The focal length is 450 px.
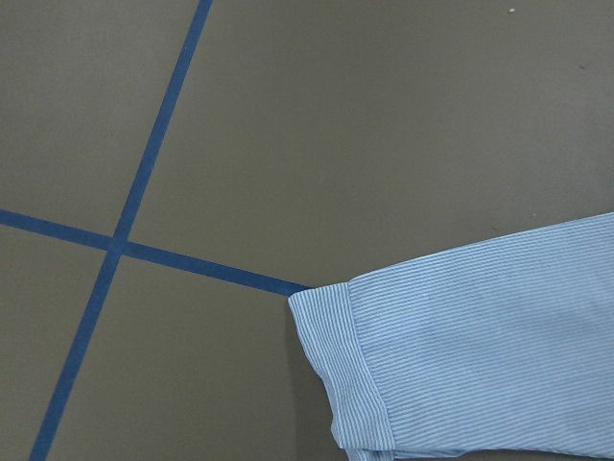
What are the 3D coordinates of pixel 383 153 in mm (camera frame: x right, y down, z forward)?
(51, -54, 303)

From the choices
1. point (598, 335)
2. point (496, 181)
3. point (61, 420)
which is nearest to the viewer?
point (61, 420)

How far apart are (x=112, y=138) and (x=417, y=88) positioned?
21.1 cm

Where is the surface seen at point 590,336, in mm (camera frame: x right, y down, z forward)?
(172, 63, 270)

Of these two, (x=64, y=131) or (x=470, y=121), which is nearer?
(x=64, y=131)

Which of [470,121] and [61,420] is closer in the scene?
[61,420]

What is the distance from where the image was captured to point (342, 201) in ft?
0.954

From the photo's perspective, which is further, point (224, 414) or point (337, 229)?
point (337, 229)

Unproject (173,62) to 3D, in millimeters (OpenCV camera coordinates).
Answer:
(-92, -117, 307)

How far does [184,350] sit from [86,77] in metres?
0.192

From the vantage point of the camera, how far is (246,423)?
9.80 inches

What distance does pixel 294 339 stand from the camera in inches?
10.38

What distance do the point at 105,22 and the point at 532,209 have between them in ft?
1.056

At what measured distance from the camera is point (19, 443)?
23.6 cm

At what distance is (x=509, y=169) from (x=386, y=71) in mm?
111

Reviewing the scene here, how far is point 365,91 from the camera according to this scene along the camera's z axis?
31.5 centimetres

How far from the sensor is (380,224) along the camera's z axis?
0.289 meters

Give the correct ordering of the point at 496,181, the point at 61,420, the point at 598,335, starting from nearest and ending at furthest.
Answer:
1. the point at 61,420
2. the point at 598,335
3. the point at 496,181

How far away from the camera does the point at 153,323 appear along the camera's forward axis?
0.851 feet

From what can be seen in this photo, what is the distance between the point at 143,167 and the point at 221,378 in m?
0.140

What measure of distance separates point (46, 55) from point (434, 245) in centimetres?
28.8

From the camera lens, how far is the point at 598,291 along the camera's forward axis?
277mm

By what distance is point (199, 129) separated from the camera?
0.970 feet
